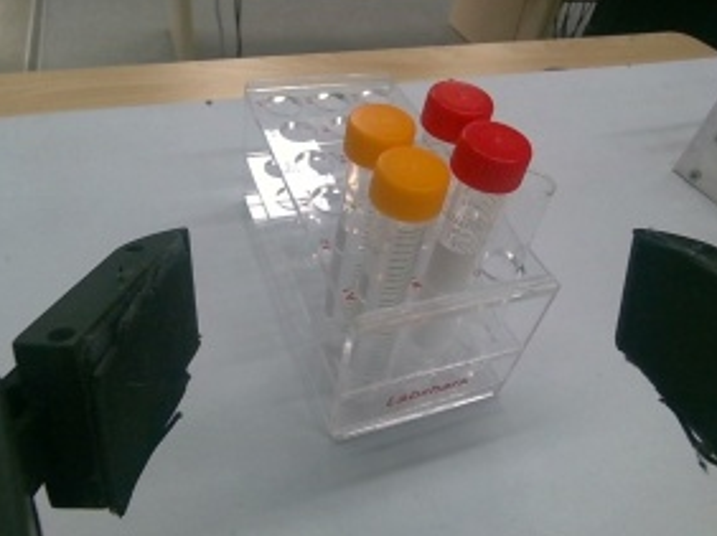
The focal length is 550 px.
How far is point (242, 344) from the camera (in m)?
0.246
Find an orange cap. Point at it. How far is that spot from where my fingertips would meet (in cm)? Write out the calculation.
Where the fingertips would meet: at (399, 260), depth ≈ 11.2 cm
Orange cap: at (408, 186), depth ≈ 14.4 cm
Forward = object depth − fingertip depth = 14.4 − 11.2 = 3.2 cm
Right of the fingertips ≈ 0.5 cm
Down from the fingertips ≈ -1.9 cm
Total distance = √(forward² + right² + down²) = √(3.2² + 0.5² + (-1.9)²) = 3.8 cm
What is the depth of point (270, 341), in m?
0.249
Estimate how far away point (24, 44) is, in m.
1.795
